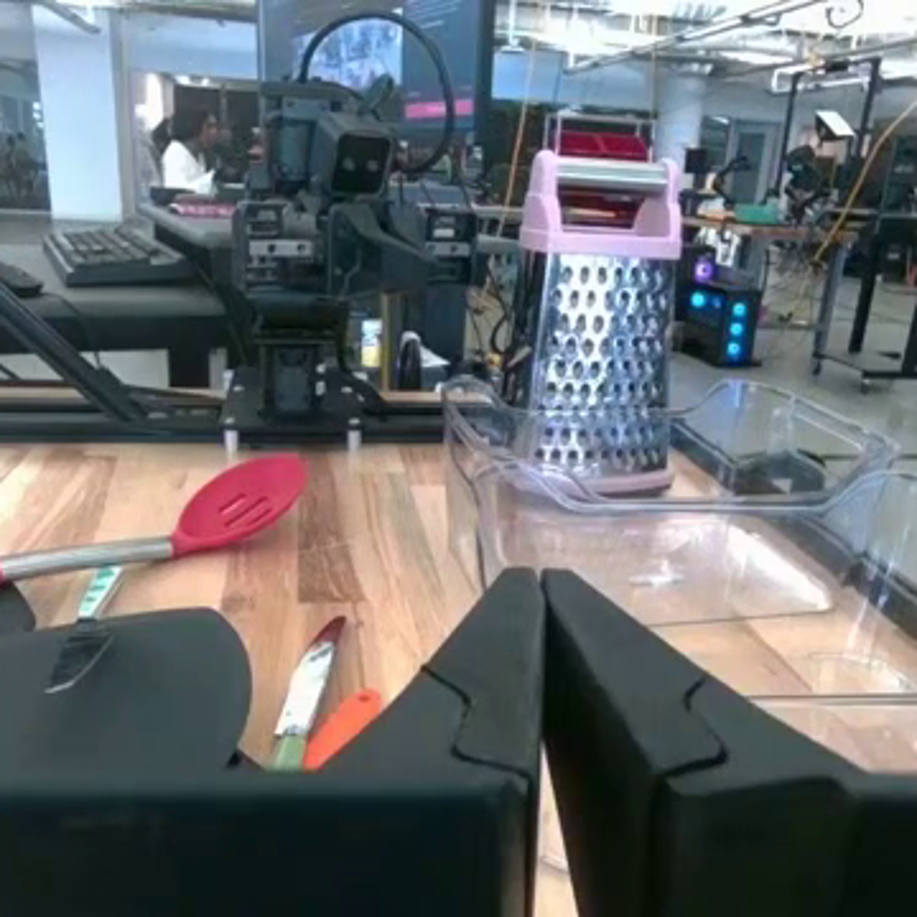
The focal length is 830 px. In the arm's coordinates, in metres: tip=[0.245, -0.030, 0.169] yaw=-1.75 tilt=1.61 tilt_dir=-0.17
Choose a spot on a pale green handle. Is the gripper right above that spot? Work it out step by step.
Pale green handle: pixel (294, 742)
Going straight down, the gripper lands: below the image
Error right in the image ≈ -0.072 m
Error up in the image ≈ 0.201 m
Image right, in the arm's axes = (cos(yaw), sin(yaw)) = (cos(-1.75), sin(-1.75)) = (-0.178, -0.984)
Image up, in the arm's axes = (-sin(yaw), cos(yaw)) = (0.984, -0.178)
Move = error right * image right + error up * image up = -0.072 * (-0.178, -0.984) + 0.201 * (0.984, -0.178) = (0.211, 0.035) m
Goal = tip + move = (0.245, -0.030) + (0.211, 0.035) = (0.456, 0.005) m
Distance to move = sqrt(0.211^2 + 0.035^2) = 0.214 m
Lined up (within 0.02 m)? 0.214 >= 0.02, so no
